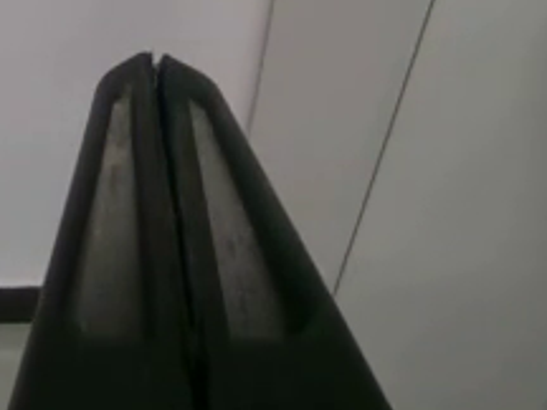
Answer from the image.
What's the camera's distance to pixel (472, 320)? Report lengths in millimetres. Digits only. 692
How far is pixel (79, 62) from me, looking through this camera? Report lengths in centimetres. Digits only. 73.5
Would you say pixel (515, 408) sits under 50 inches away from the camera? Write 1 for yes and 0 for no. 1
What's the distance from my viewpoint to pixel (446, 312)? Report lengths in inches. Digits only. 26.6
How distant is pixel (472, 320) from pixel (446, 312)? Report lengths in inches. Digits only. 1.1
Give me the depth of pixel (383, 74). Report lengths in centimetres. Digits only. 50.3
